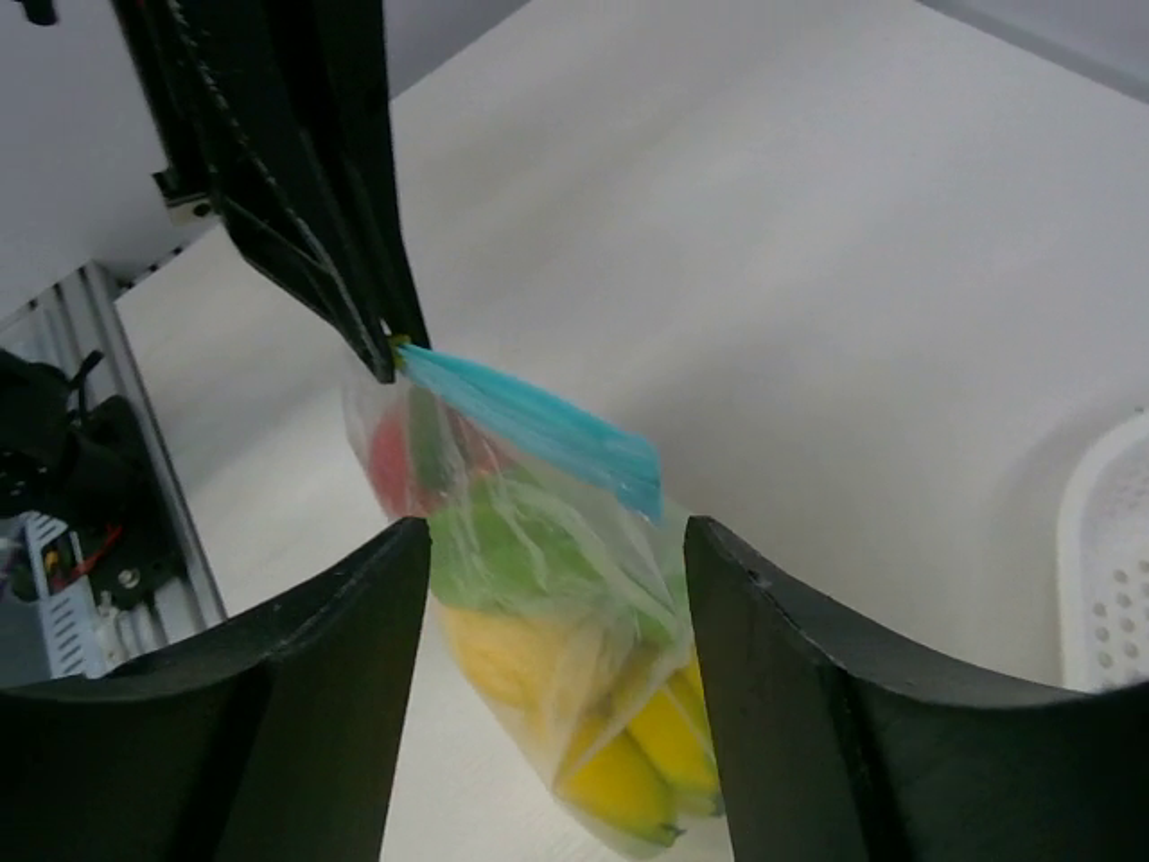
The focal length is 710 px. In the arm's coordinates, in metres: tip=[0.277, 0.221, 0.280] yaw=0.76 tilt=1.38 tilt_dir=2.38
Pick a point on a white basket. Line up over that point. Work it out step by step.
White basket: at (1106, 566)
Where the gripper would land: (685, 707)
Error right in the picture ≈ 0.216 m
Error up in the picture ≈ 0.056 m
Picture right, in the arm's axes = (cos(yaw), sin(yaw)) = (cos(0.76), sin(0.76)) = (0.725, 0.689)
Picture up, in the arm's axes = (-sin(yaw), cos(yaw)) = (-0.689, 0.725)
Move = error right · picture right + error up · picture up = 0.216 · (0.725, 0.689) + 0.056 · (-0.689, 0.725) = (0.118, 0.189) m
New position = tip + move = (0.277, 0.221) + (0.118, 0.189) = (0.395, 0.410) m
Length of the move = √(0.118² + 0.189²) = 0.223 m
Lined up already (within 0.02 m)? 0.223 ≥ 0.02, so no
